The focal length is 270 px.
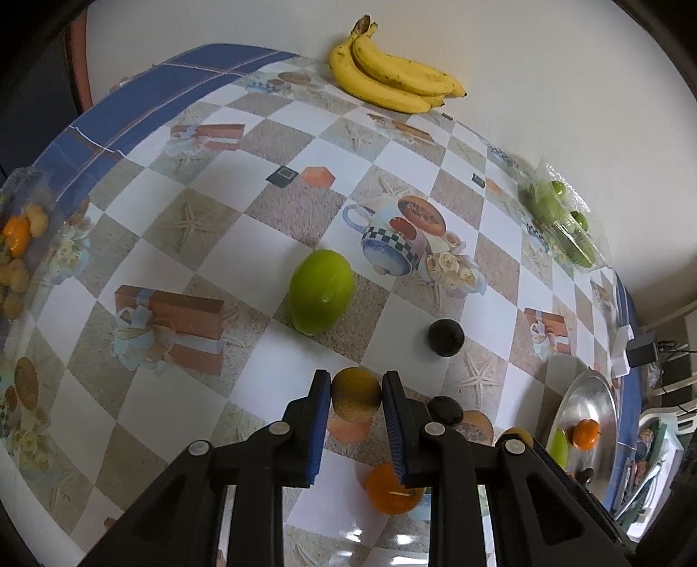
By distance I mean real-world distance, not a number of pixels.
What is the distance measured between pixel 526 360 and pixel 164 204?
36.8cm

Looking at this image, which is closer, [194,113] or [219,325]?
[219,325]

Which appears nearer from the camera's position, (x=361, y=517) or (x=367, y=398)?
(x=367, y=398)

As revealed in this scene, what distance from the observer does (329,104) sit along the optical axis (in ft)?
0.90

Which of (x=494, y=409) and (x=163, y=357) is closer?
(x=163, y=357)

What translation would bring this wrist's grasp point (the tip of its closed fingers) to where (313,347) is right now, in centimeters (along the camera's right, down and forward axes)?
(-2.6, -0.8, 4.5)

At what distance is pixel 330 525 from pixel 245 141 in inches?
13.23

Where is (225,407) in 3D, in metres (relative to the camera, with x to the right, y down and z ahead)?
(-0.080, 0.063, 0.146)

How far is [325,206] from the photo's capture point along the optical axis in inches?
8.40

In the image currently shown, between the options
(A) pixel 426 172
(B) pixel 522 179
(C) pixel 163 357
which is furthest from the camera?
(B) pixel 522 179

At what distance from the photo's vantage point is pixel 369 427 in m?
0.17

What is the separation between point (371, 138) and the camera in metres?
0.26

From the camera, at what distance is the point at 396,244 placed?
0.22 meters

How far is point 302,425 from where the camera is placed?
82 millimetres

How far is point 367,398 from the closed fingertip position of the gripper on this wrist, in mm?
16

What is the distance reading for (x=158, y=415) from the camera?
0.13 m

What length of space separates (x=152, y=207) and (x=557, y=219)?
19.25 inches

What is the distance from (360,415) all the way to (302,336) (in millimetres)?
75

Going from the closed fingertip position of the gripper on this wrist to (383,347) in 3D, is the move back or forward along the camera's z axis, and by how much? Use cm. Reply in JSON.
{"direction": "forward", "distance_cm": 5.9}

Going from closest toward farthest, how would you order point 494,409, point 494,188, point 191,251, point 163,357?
1. point 163,357
2. point 191,251
3. point 494,409
4. point 494,188

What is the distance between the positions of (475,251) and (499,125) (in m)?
0.30

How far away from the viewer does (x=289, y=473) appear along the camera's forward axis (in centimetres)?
6.5

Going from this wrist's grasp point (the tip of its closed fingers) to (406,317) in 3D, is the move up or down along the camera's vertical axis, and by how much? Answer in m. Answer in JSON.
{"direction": "up", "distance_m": 0.027}

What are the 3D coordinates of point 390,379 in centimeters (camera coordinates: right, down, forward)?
(1.6, 3.1, 11.3)

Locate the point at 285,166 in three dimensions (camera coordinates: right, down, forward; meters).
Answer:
(-0.062, -0.129, 0.217)

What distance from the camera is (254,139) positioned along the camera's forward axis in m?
0.22

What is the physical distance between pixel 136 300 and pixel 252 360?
10.1 cm
